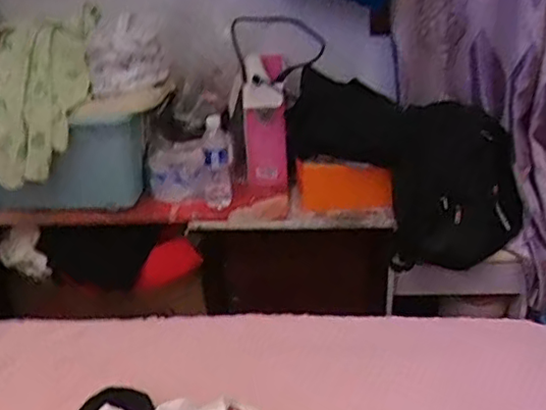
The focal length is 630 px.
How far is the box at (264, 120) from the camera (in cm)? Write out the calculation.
Edge pixels: (261, 56), (267, 188)
Real size ≈ 34.1 cm
Size in the image = sqrt((267 - 261)^2 + (188 - 56)^2) = 132 px
Distance from the camera = focal length * real size / size in the image = 630 * 34.1 / 132 = 162.8 cm
